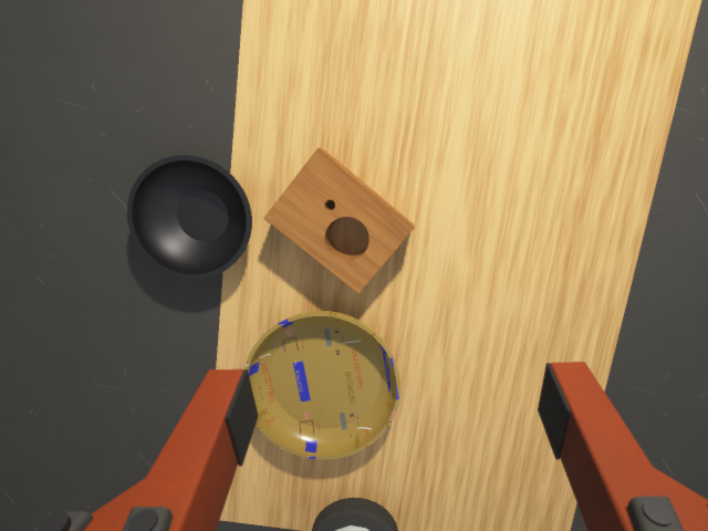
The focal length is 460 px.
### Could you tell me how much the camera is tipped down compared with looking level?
About 78°.

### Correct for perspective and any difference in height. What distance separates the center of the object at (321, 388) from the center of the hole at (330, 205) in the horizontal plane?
About 6.5 inches.

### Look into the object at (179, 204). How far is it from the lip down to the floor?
About 1.1 inches.

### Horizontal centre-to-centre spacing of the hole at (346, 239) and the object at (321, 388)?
About 5.5 inches.

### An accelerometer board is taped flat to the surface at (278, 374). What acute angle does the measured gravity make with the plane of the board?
About 90°.

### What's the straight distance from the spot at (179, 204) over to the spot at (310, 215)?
About 5.0 inches.

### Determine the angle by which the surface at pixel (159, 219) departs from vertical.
About 53°.

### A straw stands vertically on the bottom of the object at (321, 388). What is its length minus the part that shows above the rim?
About 0.9 inches.

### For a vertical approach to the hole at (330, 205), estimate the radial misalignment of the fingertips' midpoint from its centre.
About 2.5 inches.

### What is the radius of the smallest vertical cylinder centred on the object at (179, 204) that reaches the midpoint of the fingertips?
About 6.8 inches.

